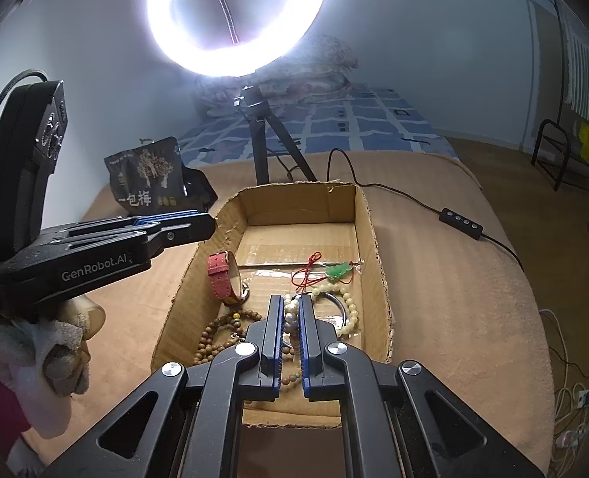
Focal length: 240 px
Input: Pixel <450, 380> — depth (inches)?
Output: 6.1 inches
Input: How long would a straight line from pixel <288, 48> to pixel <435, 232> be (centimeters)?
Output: 29.3 centimeters
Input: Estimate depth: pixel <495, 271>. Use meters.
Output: 0.221 meters
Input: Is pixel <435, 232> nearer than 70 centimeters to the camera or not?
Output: yes
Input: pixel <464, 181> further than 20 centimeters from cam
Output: yes
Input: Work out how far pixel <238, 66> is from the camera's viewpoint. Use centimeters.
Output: 23.6 centimeters
